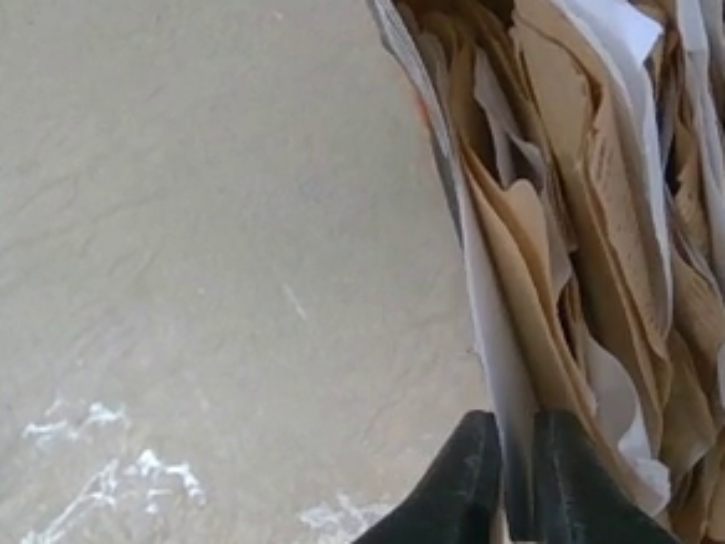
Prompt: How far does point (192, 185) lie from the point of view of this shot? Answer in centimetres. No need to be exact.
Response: About 30 cm.

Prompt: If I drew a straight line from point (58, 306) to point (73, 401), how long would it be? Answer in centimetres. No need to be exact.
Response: I get 3 cm.

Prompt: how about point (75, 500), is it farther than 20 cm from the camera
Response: Yes

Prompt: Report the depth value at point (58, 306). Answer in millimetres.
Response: 307 mm.

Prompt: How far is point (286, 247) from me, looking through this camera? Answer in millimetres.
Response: Somewhere near 295 mm.

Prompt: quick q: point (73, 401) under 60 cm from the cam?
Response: Yes

